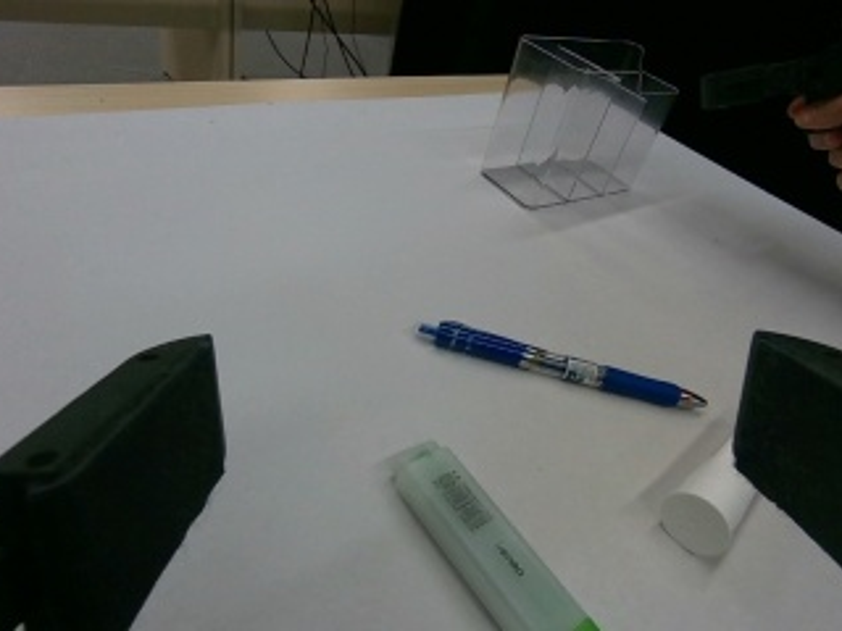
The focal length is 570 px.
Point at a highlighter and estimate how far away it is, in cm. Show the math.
Position in the image: (517, 587)
Edges: (461, 572), (514, 528)
Apparent size = sqrt((514 - 461)^2 + (572 - 528)^2) = 69 px
Actual size ≈ 2.3 cm
Distance = focal length * actual size / apparent size = 570 * 2.3 / 69 = 19.0 cm
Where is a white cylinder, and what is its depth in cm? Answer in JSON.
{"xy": [703, 508], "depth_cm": 21.4}
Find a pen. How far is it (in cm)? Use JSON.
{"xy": [459, 337], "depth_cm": 27.9}
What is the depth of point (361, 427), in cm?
23.4
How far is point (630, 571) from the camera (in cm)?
21.2
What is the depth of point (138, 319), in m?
0.250
